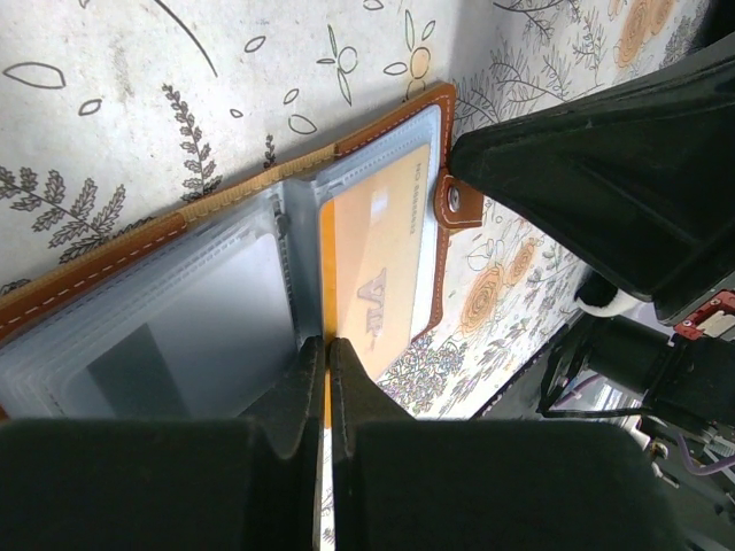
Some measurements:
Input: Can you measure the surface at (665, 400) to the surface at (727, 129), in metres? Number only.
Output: 0.374
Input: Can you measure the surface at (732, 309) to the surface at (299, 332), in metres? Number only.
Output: 0.125
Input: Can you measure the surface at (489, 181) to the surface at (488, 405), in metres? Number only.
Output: 0.235
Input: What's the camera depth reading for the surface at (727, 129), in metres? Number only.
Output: 0.134
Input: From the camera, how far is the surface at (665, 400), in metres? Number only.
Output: 0.438
